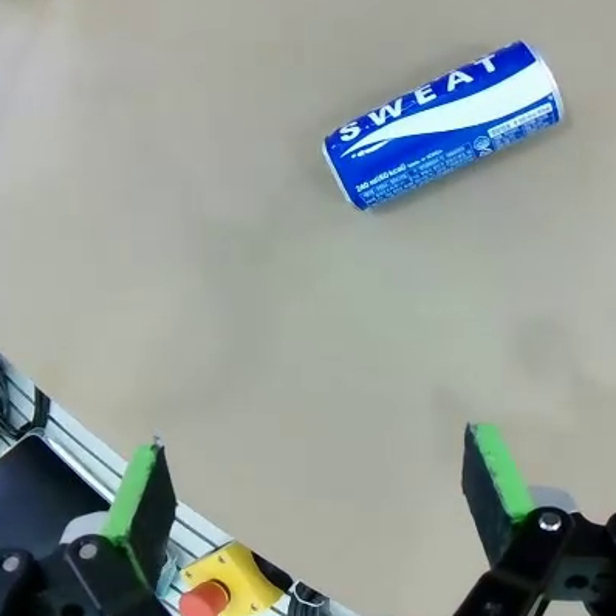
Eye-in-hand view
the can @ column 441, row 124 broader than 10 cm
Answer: No
